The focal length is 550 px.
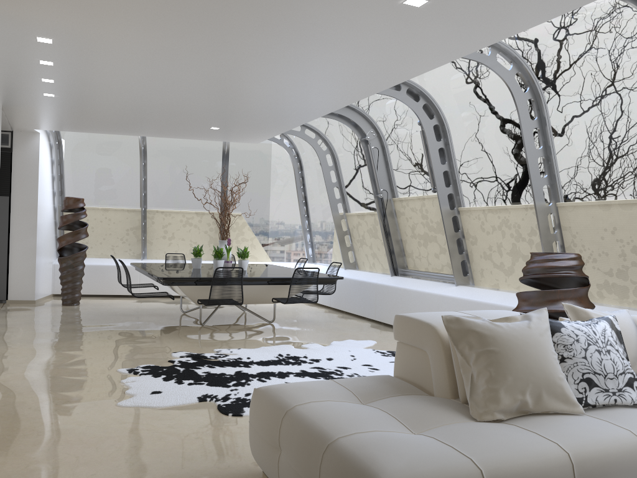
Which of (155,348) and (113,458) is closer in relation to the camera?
(113,458)

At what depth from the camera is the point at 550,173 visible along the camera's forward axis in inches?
224

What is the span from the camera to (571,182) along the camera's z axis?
5529 millimetres

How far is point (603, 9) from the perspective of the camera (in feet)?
14.5

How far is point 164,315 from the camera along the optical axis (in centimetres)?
852

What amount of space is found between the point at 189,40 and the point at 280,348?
135 inches

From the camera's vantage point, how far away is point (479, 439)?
230 cm

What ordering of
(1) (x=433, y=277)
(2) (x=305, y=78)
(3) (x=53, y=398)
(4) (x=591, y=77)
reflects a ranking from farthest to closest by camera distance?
(1) (x=433, y=277)
(2) (x=305, y=78)
(4) (x=591, y=77)
(3) (x=53, y=398)

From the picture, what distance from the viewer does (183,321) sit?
26.4 ft

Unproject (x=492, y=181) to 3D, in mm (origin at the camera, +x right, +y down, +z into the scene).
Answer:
(2050, -679, 6506)

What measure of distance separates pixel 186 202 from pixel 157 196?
1.88 feet

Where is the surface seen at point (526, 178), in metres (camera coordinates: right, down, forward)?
(2.27, -0.66, 6.03)

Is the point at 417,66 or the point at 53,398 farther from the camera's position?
the point at 417,66

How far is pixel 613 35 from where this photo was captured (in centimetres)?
459

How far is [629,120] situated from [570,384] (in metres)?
3.07

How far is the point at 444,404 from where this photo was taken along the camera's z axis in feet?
9.05

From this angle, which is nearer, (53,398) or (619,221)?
(53,398)

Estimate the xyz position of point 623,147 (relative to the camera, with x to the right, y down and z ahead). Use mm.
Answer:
(2731, -817, 4948)

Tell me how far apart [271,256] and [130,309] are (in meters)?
3.39

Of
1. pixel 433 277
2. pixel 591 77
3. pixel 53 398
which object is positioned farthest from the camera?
pixel 433 277

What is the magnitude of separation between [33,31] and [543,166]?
16.2 feet

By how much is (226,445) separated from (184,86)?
4.06 metres

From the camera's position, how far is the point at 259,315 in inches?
324
